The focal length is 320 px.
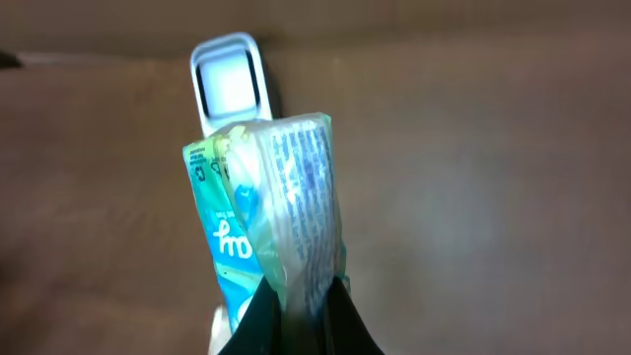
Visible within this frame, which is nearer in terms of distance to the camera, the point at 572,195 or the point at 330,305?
the point at 330,305

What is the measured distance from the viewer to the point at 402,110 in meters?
0.388

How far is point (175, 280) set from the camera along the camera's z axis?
41.1cm

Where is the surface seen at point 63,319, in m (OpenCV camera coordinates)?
(-0.347, 0.199, 0.441)

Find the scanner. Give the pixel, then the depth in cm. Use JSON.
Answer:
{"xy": [229, 88], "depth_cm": 36.8}

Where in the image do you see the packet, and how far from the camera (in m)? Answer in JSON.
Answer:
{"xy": [277, 187], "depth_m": 0.077}

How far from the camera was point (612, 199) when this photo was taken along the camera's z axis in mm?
310

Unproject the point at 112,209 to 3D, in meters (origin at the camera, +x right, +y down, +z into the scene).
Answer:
(-0.292, 0.049, 0.465)

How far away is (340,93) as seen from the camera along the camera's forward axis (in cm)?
41.5

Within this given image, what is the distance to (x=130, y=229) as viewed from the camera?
0.449 meters

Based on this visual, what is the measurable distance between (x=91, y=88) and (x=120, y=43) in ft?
0.314

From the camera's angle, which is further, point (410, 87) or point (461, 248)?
point (410, 87)

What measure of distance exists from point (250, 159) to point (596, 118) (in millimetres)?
405

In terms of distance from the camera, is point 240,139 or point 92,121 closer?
point 240,139

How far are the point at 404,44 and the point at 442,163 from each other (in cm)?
16.4

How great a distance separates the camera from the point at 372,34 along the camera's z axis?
42.3 centimetres

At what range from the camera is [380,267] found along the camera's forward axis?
0.350 meters

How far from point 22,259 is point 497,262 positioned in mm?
657

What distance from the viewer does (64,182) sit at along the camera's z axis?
19.83 inches
